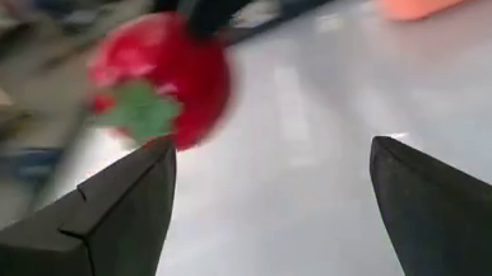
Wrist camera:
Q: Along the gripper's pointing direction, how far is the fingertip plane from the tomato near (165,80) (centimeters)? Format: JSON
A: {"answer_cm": 7.7}
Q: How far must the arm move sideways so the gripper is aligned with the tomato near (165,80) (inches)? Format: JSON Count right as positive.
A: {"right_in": -1.7}
